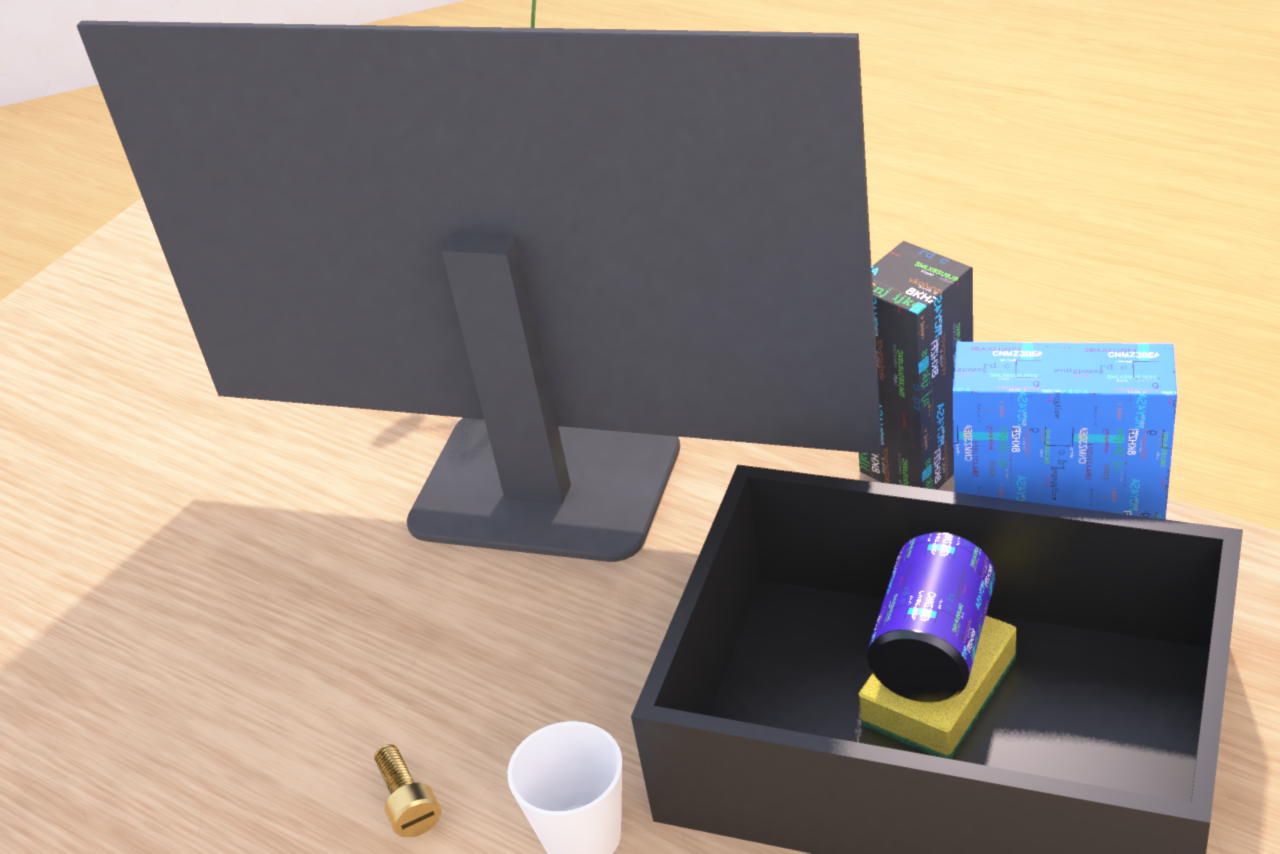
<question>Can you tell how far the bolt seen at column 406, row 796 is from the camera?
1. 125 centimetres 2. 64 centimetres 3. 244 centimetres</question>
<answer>1</answer>
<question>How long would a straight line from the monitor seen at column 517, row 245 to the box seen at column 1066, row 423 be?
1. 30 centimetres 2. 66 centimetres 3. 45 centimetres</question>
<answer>3</answer>
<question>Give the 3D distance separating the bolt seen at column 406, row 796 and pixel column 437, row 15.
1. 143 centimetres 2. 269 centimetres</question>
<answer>2</answer>
